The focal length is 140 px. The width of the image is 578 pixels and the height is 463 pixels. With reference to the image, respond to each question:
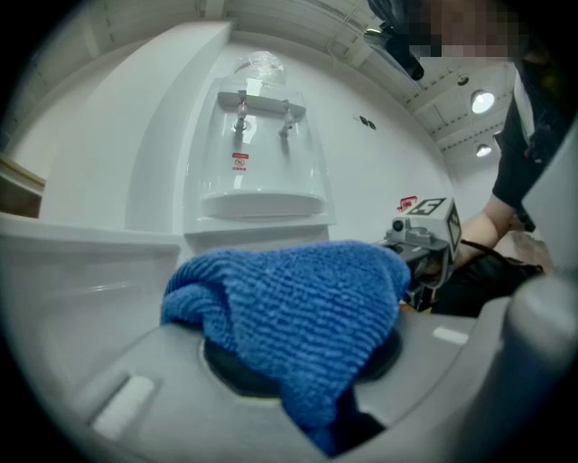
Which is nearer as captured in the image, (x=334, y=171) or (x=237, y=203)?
(x=237, y=203)

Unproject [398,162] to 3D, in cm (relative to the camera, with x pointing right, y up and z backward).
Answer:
(106.7, 68.8, -108.2)

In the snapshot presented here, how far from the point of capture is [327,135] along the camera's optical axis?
73.6cm

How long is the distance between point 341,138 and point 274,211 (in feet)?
2.899

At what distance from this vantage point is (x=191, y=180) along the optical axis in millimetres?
188

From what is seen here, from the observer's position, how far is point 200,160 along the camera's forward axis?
0.198 meters

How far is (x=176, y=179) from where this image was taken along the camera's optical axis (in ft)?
1.319

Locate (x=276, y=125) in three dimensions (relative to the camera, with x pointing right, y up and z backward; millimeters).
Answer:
(-41, 273, -300)

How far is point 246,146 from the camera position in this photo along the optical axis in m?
0.261

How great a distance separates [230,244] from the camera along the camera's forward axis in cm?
23.1

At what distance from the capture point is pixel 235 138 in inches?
9.94

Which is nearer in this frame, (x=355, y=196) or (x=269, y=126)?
(x=269, y=126)

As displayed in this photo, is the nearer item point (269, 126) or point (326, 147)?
point (269, 126)

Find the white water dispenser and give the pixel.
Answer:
[262, 162]

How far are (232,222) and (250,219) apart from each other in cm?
2.9

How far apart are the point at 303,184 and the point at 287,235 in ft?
0.409

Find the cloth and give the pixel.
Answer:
[289,308]

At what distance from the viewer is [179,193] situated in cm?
40.2

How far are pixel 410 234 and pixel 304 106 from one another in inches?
16.05
